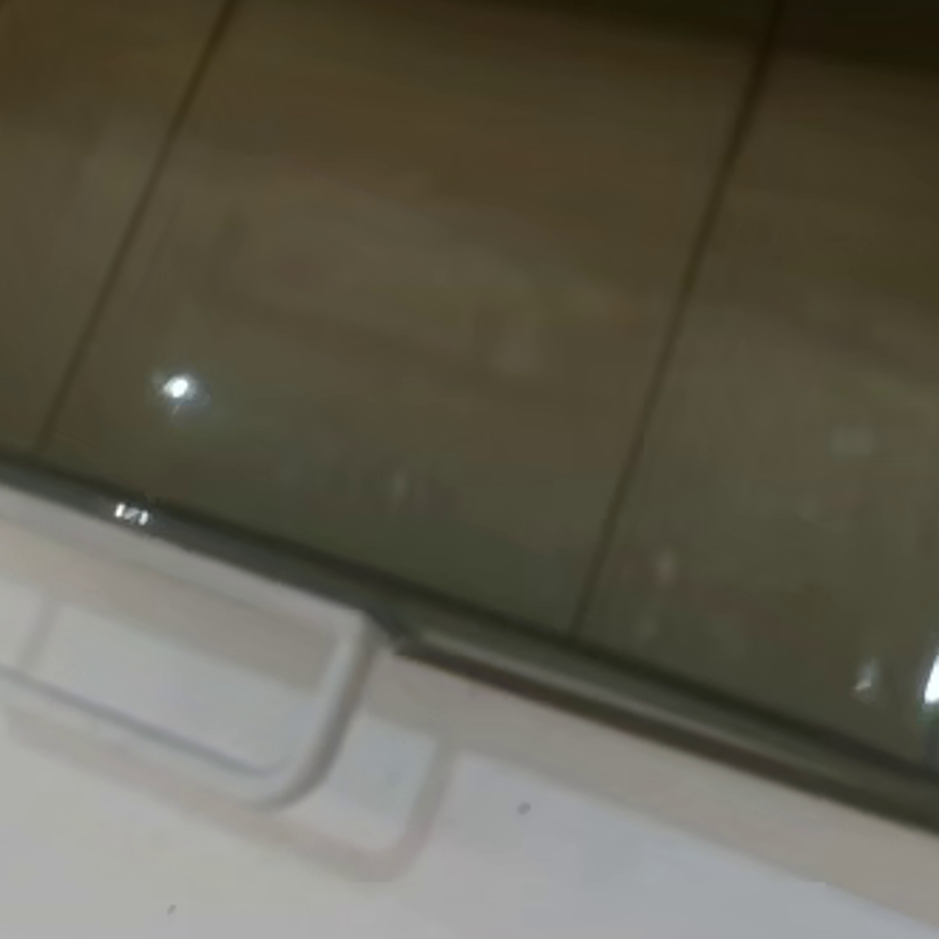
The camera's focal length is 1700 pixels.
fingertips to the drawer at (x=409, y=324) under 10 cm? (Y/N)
N
